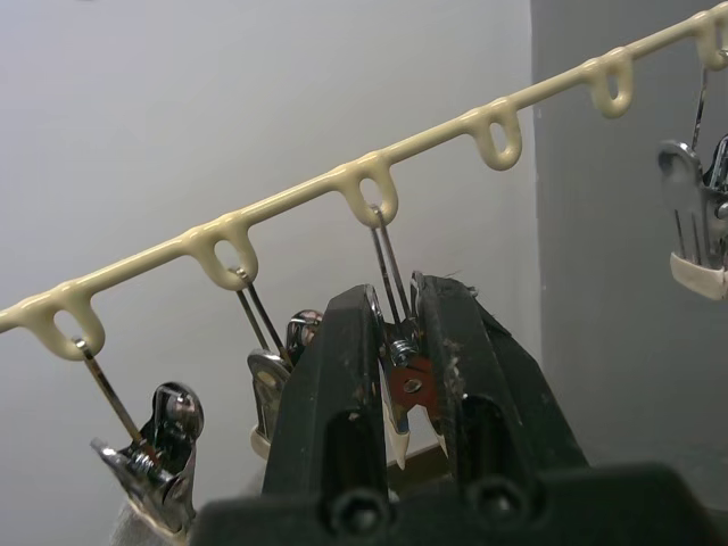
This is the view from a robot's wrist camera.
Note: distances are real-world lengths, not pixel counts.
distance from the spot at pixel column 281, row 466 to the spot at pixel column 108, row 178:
75.6 cm
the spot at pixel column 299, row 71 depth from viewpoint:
71.2 cm
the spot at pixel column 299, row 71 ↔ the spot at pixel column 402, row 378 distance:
71.1 cm
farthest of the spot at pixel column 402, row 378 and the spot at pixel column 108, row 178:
the spot at pixel column 108, row 178
